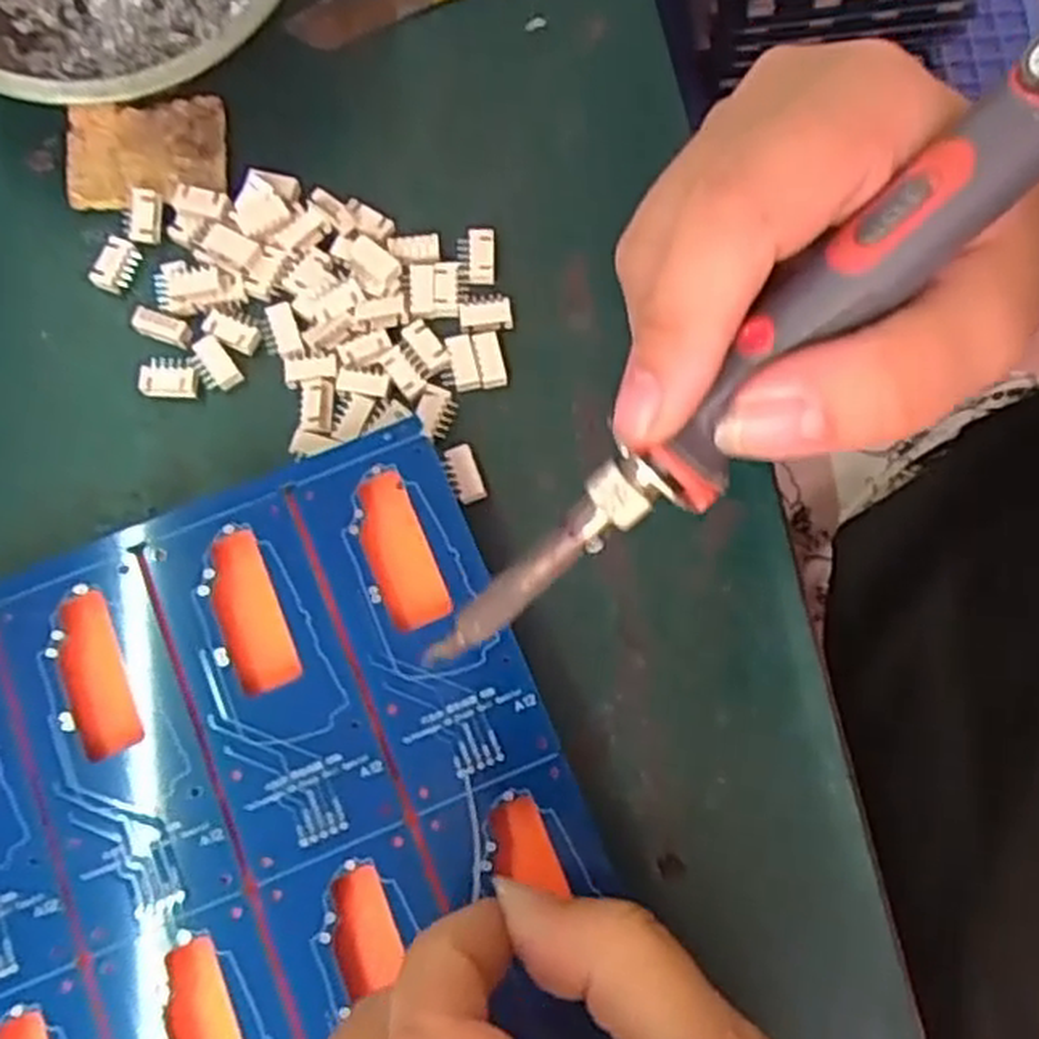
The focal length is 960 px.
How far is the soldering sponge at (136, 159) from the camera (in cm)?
29.5
